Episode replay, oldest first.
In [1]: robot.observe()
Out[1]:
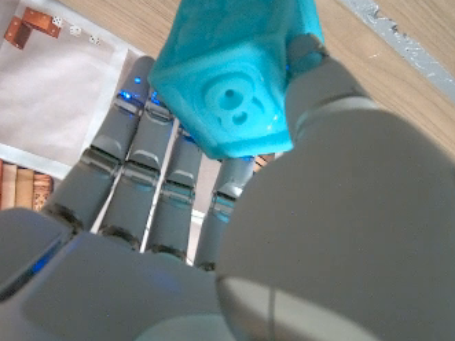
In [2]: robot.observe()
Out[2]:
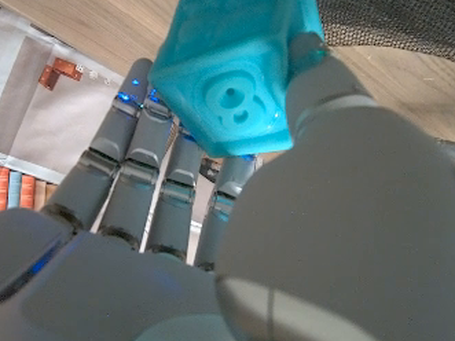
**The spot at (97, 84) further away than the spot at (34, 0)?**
Yes.

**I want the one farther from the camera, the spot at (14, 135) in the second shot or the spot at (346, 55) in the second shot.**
spot at (14, 135) in the second shot

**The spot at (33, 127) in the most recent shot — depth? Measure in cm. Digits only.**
45.8

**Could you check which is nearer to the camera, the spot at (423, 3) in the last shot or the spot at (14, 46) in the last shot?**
spot at (423, 3) in the last shot

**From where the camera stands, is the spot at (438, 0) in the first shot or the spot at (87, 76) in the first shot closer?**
spot at (438, 0) in the first shot

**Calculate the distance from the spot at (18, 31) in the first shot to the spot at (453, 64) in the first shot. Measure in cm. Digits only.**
49.6

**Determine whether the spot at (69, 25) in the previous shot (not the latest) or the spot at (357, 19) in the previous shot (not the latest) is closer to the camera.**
spot at (357, 19) in the previous shot (not the latest)

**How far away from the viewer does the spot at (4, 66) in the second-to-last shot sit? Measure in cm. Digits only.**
35.8

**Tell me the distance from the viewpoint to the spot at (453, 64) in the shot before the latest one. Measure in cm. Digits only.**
34.2

